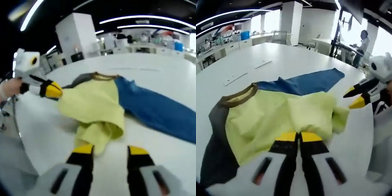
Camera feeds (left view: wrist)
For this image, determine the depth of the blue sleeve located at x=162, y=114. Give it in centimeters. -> 15.7
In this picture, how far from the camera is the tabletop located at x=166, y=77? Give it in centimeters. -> 28.2
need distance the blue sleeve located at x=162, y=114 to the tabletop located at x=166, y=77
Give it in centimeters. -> 23.5
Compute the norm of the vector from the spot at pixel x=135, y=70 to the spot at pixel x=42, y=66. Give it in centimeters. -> 616.7
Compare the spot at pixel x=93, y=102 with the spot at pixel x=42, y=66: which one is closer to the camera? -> spot at pixel x=93, y=102
